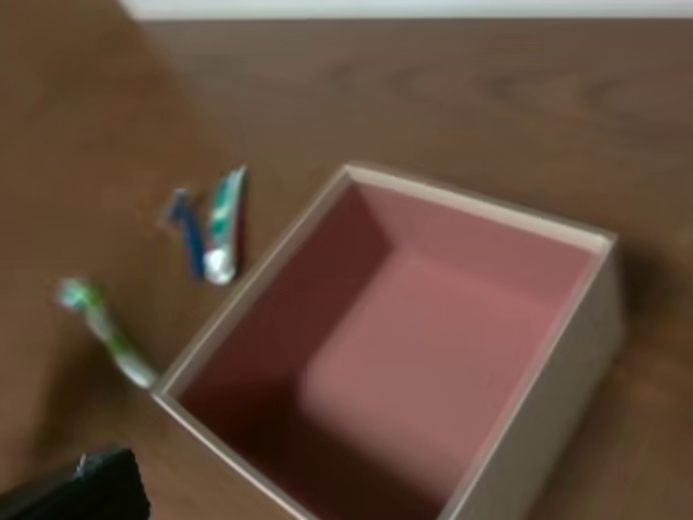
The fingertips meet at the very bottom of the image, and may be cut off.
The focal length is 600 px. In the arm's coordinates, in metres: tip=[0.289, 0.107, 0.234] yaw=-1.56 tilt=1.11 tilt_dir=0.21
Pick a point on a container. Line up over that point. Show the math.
Container: pixel (381, 383)
Spot straight below the gripper: below the picture
Gap right in the picture ≈ -0.122 m
Gap up in the picture ≈ 0.155 m
Picture right, in the arm's axes = (cos(yaw), sin(yaw)) = (cos(-1.56), sin(-1.56)) = (0.011, -1.000)
Picture up, in the arm's axes = (-sin(yaw), cos(yaw)) = (1.000, 0.011)
Move = gap right * picture right + gap up * picture up = -0.122 * (0.011, -1.000) + 0.155 * (1.000, 0.011) = (0.154, 0.124) m
Target = tip + move = (0.289, 0.107) + (0.154, 0.124) = (0.443, 0.231) m
Length of the move = sqrt(0.154^2 + 0.124^2) = 0.198 m
Lined up before the move (within 0.02 m)? 0.198 >= 0.02, so no
